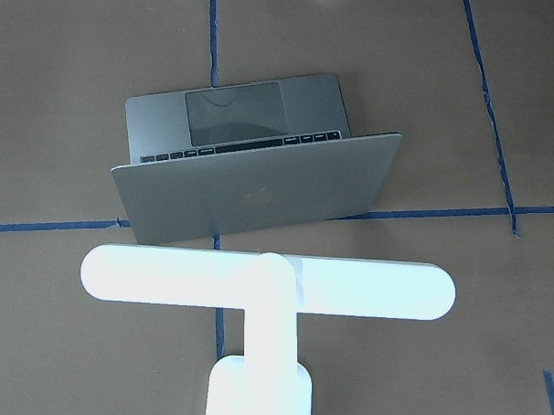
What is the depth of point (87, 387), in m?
0.748
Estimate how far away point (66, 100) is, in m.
0.897
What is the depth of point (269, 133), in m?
0.880
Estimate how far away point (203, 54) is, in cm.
93.7
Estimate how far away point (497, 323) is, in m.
0.797
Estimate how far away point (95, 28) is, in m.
0.951
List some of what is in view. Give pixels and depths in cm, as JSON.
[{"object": "grey laptop", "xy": [209, 162], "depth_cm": 64.8}, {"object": "white desk lamp", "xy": [258, 409], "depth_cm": 42.3}]
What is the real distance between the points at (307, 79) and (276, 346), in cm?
54.2
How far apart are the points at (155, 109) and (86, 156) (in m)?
0.115
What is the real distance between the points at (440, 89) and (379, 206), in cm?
21.0
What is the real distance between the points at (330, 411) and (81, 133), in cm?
48.8
